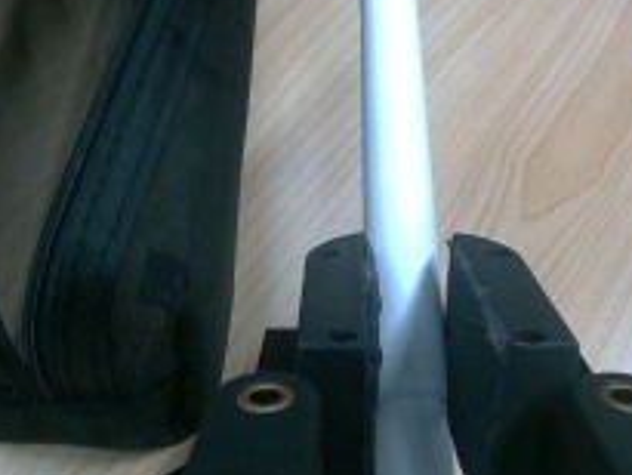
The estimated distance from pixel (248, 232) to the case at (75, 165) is 0.081 meters.
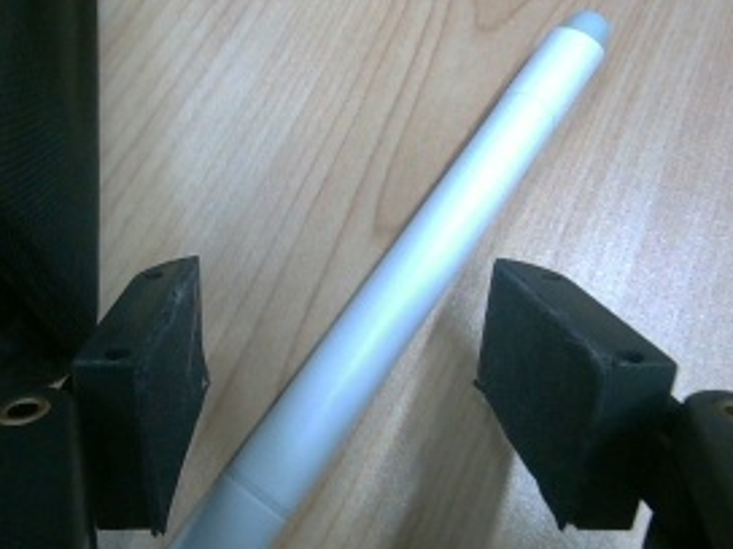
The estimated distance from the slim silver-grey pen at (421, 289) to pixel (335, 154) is 0.037 meters.
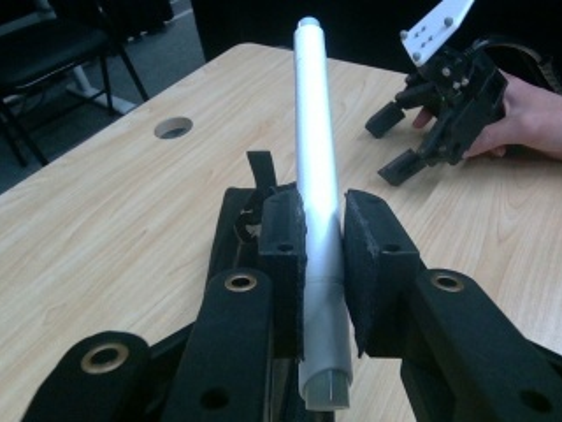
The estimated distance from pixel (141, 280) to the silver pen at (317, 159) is 0.247 meters.
